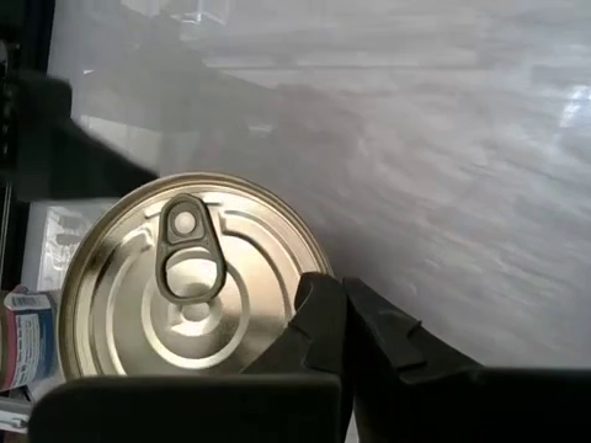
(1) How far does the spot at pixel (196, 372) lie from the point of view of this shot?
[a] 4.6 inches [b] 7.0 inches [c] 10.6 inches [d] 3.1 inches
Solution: [a] 4.6 inches
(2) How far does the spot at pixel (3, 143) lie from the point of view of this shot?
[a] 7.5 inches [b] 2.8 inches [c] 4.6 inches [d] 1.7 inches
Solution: [a] 7.5 inches
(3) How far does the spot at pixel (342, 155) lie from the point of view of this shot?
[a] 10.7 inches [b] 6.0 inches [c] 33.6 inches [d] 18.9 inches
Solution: [b] 6.0 inches
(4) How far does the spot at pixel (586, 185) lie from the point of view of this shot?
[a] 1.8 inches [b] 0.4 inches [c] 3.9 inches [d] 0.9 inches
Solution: [c] 3.9 inches
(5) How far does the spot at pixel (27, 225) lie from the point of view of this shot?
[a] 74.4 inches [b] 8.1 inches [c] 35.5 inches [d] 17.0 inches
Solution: [d] 17.0 inches
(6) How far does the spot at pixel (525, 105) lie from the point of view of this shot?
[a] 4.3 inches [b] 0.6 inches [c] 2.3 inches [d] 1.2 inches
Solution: [a] 4.3 inches
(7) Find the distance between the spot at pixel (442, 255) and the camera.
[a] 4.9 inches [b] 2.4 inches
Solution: [a] 4.9 inches
